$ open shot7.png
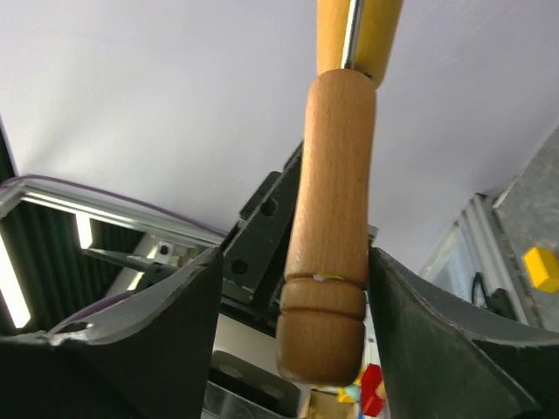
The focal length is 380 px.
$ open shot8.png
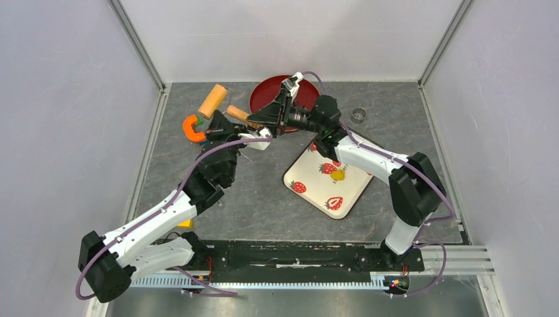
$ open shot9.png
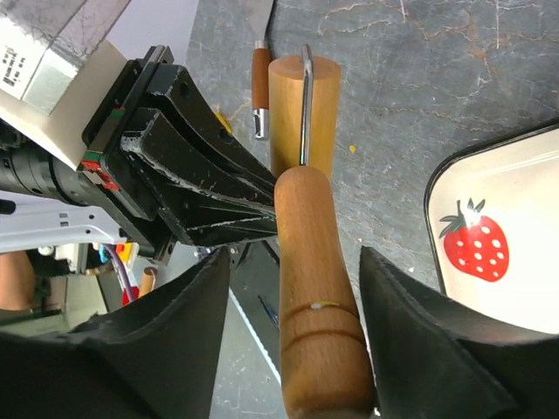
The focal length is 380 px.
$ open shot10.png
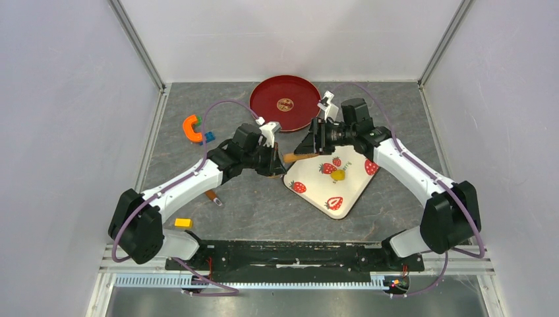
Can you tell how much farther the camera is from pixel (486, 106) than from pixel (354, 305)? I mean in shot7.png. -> 0.463 m
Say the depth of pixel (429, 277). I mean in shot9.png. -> 0.321 m
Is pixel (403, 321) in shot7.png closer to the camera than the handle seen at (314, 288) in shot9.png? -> yes
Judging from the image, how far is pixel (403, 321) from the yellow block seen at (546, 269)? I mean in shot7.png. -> 0.453 m
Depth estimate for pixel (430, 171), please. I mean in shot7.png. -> 0.668 m
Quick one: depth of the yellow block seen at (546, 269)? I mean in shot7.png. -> 0.436 m
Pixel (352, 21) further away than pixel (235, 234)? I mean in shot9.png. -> yes
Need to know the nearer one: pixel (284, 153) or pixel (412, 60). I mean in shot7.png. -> pixel (412, 60)
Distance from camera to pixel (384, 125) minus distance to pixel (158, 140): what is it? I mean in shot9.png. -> 0.183 m
